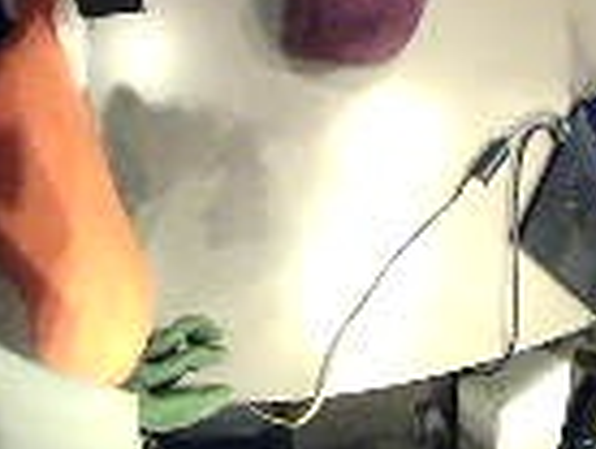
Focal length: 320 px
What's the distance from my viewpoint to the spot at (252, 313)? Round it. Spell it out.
twenty-seven centimetres

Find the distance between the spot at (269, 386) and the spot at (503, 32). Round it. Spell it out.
forty-four centimetres

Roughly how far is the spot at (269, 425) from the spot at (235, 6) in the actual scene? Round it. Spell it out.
one hundred nine centimetres

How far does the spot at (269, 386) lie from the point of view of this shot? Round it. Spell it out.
twenty-nine centimetres

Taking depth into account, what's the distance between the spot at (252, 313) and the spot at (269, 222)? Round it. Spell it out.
seven centimetres

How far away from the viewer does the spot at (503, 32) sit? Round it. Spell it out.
twenty-eight centimetres

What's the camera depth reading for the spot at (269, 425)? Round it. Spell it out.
one hundred centimetres

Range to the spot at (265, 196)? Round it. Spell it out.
twenty-six centimetres

